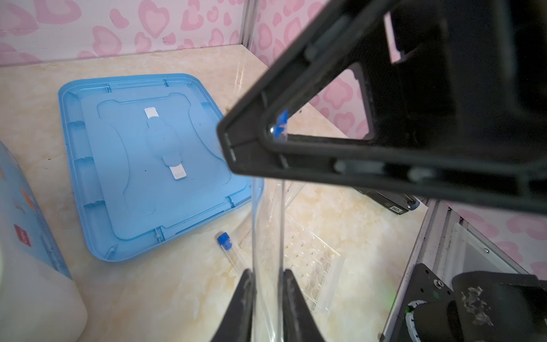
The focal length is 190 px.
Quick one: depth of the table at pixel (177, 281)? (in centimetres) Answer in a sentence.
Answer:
The camera sees the table at pixel (177, 281) at a depth of 23.5 cm.
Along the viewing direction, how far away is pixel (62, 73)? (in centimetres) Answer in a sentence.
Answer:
The range from the camera to pixel (62, 73) is 36.6 cm.
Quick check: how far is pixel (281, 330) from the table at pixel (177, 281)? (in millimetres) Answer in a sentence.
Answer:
The segment joining pixel (281, 330) and the table at pixel (177, 281) has a length of 206 mm.
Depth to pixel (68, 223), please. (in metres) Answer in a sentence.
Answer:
Pixel (68, 223) has a depth from the camera of 0.235 m.
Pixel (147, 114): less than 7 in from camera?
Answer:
No
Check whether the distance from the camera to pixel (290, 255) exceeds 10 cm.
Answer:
Yes
